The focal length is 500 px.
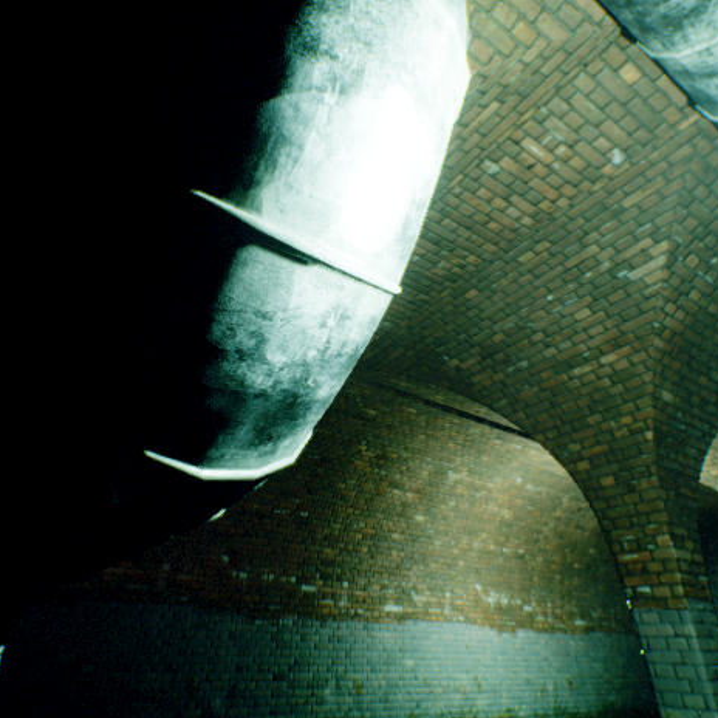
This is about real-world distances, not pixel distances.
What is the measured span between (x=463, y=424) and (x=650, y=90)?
16.3 ft

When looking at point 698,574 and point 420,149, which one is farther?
point 698,574

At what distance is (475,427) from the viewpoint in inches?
289

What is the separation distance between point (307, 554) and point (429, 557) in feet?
8.11

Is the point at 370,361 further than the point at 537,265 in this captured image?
Yes

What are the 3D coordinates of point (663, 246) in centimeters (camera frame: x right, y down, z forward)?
(228, -86, 380)

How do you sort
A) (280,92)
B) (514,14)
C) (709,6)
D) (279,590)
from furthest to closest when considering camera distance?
(279,590) > (514,14) > (709,6) > (280,92)

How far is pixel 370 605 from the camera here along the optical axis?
800 centimetres

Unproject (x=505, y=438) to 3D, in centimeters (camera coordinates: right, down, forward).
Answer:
(222, 120, 770)

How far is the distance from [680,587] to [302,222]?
4.67m

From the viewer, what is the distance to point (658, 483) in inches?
173

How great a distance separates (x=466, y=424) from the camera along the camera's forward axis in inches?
285

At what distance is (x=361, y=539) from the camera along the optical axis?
819 centimetres

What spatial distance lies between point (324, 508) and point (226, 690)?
2.64 m

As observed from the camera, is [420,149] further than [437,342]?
No

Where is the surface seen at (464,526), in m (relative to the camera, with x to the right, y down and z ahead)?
(1.94, 3.09, 9.35)

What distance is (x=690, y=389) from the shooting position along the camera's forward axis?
4.62 m

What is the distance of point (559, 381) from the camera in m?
4.83

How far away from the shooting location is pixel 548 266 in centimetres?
423

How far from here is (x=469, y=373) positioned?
17.6ft

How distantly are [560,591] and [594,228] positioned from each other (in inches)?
367

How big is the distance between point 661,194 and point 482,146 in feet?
4.50

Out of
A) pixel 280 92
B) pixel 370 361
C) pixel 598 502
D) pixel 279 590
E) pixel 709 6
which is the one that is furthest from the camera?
pixel 279 590
